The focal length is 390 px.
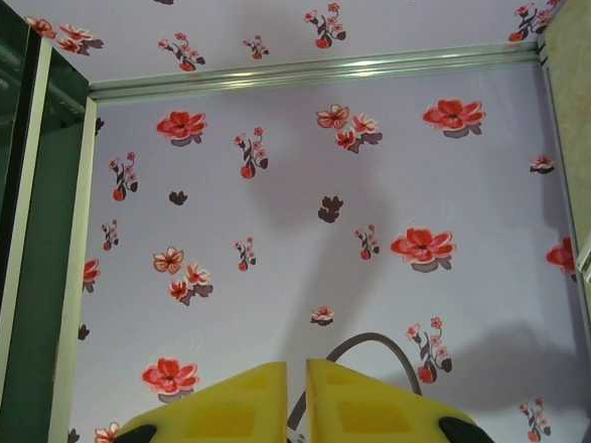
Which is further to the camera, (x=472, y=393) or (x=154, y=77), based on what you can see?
(x=154, y=77)

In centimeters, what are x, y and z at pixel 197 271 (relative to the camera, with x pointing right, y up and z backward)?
(-20.2, -10.3, -80.6)

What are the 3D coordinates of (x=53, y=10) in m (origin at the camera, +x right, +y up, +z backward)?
(-0.429, 0.374, -0.685)

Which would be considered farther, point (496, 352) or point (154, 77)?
point (154, 77)

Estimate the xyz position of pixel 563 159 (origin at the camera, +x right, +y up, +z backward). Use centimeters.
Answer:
(45.2, 10.5, -66.5)

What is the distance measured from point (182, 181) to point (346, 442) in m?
0.840

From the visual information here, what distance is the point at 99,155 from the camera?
0.892 meters

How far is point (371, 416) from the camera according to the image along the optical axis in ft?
0.235

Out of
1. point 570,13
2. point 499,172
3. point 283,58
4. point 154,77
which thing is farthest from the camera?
point 154,77

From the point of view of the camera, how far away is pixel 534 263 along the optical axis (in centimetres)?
71.7

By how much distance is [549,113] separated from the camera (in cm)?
76.8

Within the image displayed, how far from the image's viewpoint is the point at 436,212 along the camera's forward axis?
76.3 cm

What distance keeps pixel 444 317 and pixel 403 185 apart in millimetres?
262

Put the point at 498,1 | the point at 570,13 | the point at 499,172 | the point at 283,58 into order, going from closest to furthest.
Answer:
1. the point at 570,13
2. the point at 498,1
3. the point at 499,172
4. the point at 283,58

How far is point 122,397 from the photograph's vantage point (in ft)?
2.535

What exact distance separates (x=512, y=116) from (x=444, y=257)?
31.6 centimetres

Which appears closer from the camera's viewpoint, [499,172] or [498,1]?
[498,1]

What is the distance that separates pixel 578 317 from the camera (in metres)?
0.686

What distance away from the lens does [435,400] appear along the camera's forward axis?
0.692m

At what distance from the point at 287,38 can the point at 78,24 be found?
1.287ft

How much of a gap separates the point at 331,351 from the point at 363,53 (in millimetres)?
599

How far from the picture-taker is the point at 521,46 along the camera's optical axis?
2.550ft

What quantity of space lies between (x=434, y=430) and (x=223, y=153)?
831 mm
